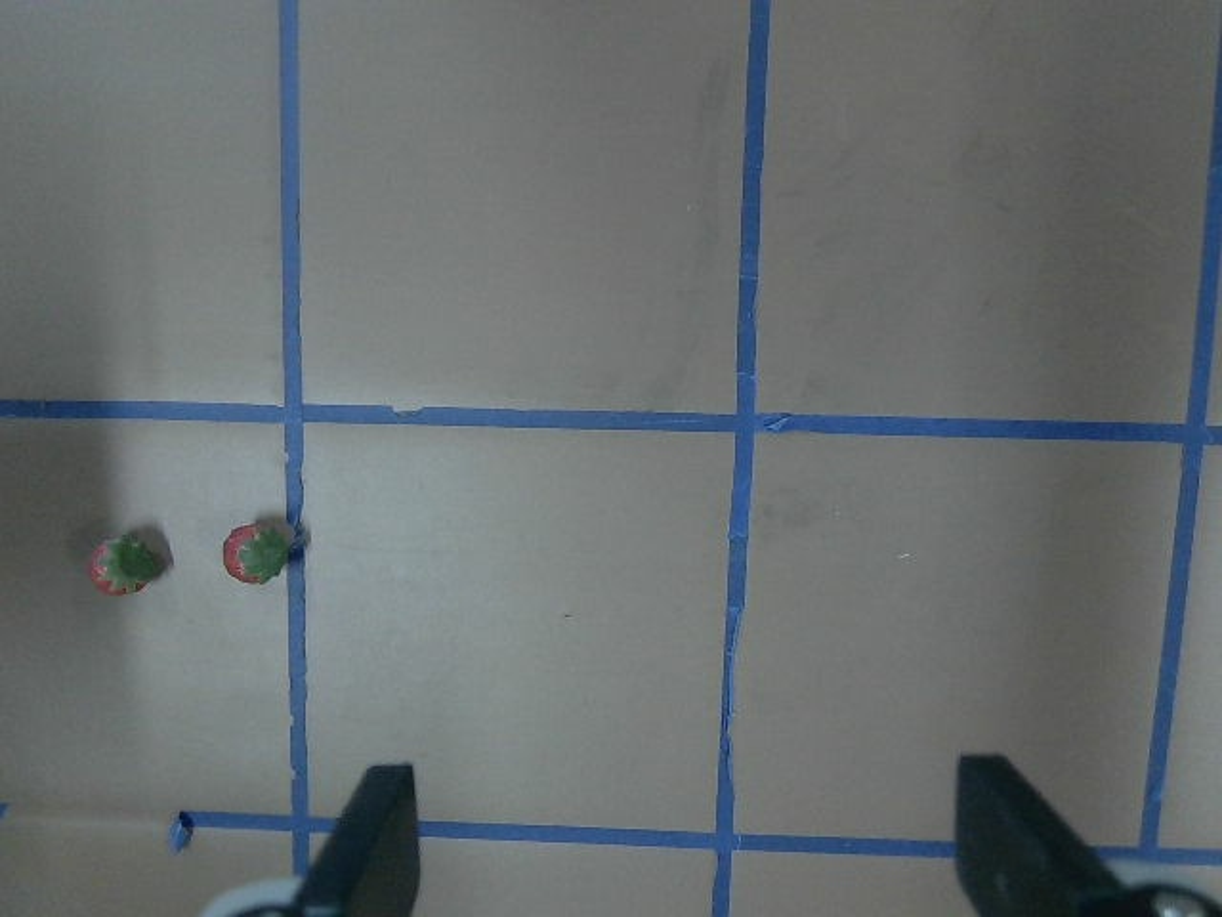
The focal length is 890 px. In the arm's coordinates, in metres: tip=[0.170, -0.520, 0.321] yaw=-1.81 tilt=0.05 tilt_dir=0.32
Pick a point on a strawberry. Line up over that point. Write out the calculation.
Strawberry: at (125, 564)
Where the gripper would land: (659, 534)
Gap right in the image ~ -0.282 m
Gap up in the image ~ -0.007 m
Image right, in the arm's axes = (cos(yaw), sin(yaw)) = (cos(-1.81), sin(-1.81)) = (-0.237, -0.972)
Image up, in the arm's axes = (-sin(yaw), cos(yaw)) = (0.972, -0.237)
Move = gap right * image right + gap up * image up = -0.282 * (-0.237, -0.972) + (-0.007) * (0.972, -0.237) = (0.060, 0.276) m
Target = tip + move = (0.170, -0.520) + (0.060, 0.276) = (0.230, -0.244) m
Distance to move = sqrt(0.060**2 + 0.276**2) = 0.282 m
Already lined up (within 0.02 m)? 0.282 >= 0.02, so no
